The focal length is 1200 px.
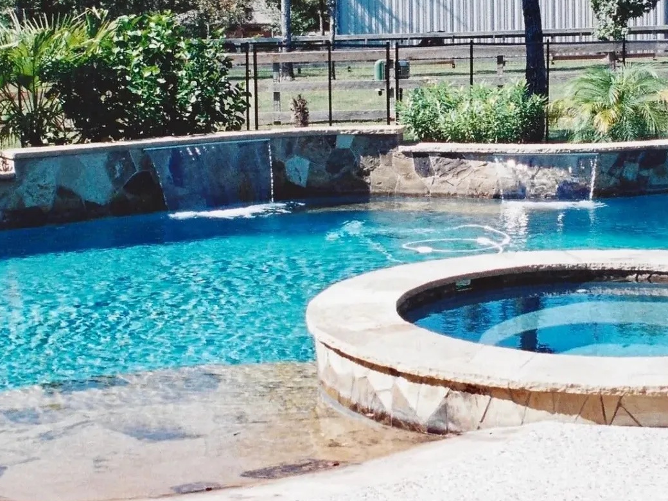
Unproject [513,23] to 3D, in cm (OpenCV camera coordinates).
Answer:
(490, -622, 3336)

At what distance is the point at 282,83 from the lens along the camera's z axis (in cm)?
2188

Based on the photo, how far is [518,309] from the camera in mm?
9016

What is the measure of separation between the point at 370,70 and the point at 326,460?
2557 centimetres

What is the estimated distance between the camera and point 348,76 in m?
29.4

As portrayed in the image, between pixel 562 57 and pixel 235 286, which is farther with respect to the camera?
pixel 562 57

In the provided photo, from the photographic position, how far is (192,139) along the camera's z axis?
14869mm

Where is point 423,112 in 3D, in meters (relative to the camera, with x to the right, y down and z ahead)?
(1.19, -1.85, 16.19)

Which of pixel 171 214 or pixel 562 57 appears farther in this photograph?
pixel 562 57

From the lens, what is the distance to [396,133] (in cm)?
1577

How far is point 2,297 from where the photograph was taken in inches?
407

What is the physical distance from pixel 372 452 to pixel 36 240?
7.58 meters

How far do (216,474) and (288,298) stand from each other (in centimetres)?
398

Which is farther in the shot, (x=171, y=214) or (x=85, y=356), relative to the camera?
(x=171, y=214)

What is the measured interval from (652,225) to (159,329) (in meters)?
6.48

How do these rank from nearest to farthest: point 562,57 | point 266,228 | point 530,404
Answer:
point 530,404, point 266,228, point 562,57

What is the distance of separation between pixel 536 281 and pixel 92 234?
594 centimetres

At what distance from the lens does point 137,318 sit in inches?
378

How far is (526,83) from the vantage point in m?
17.0

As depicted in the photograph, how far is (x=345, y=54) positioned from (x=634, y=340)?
1252 centimetres

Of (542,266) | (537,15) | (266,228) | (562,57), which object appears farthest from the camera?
(562,57)

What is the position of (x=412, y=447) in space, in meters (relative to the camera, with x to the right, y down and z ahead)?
(0.41, 1.05, 6.48)

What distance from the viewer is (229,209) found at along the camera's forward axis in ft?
49.3
